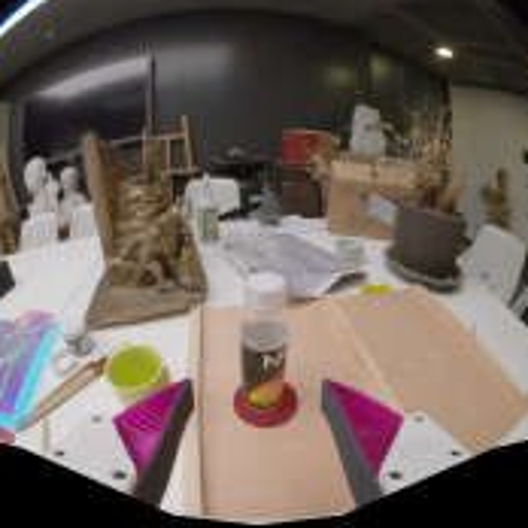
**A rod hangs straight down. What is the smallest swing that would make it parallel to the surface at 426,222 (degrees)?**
4

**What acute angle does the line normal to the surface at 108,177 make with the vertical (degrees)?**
85

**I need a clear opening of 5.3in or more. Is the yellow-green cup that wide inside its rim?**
no

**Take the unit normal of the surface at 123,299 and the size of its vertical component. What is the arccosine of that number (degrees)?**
2

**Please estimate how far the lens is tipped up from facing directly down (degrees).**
65

